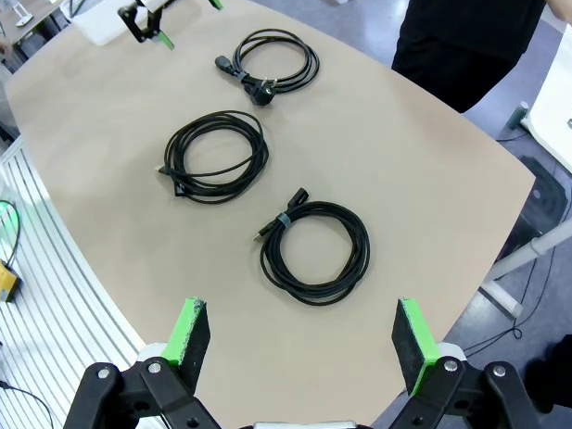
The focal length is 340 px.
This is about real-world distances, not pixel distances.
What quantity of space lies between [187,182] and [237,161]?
8.1 centimetres

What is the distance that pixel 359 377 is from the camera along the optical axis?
0.371 metres

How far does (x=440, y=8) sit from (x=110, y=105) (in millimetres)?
719

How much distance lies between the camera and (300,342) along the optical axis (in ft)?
1.292

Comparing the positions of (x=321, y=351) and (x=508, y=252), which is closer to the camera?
(x=321, y=351)

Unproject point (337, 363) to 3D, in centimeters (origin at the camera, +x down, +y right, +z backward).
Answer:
(18.2, 6.3, -38.0)

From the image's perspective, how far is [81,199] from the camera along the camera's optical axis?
1.639 ft

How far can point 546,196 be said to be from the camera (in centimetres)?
91.0

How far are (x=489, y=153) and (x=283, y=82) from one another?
1.205 ft

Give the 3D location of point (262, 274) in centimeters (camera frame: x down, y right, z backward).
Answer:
(7.8, -3.0, -43.1)

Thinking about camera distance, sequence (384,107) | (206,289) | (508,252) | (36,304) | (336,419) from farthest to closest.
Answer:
(508,252) → (36,304) → (384,107) → (206,289) → (336,419)

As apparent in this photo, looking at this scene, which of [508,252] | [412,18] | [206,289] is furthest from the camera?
[508,252]

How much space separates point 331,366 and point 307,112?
0.380 m

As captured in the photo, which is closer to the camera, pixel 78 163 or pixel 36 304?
pixel 78 163

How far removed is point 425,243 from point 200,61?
0.520 meters

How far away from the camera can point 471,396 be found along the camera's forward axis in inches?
3.24

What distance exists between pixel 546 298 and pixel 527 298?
11.5 cm

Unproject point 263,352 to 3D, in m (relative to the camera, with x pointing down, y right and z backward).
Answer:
(0.171, -0.028, -0.392)

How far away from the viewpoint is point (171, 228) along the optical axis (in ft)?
1.526

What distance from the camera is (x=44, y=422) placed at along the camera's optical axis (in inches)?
18.86

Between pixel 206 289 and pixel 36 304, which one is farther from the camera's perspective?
pixel 36 304

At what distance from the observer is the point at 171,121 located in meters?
0.543

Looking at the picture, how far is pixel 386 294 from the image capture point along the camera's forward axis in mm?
408
